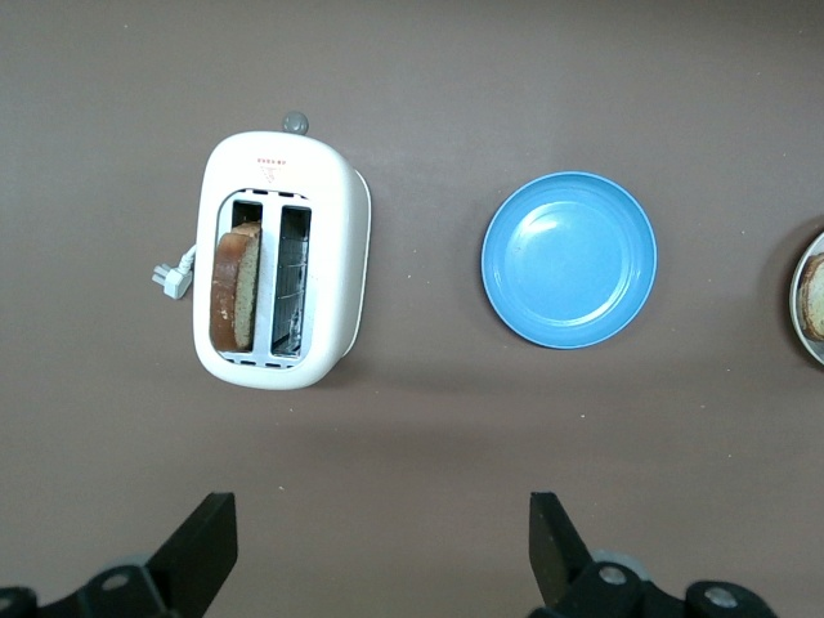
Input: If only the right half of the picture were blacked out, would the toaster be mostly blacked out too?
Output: no
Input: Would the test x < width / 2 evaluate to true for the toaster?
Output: yes
